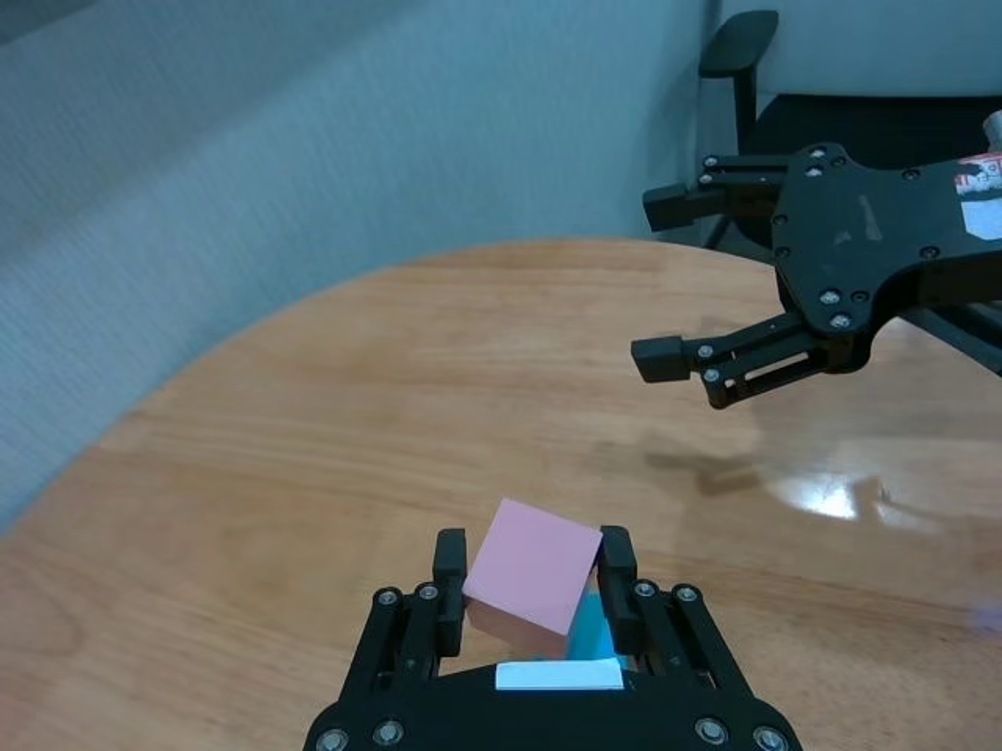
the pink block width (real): 0.029 m
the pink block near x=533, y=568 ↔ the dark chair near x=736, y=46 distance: 1.065 m
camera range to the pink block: 0.163 m
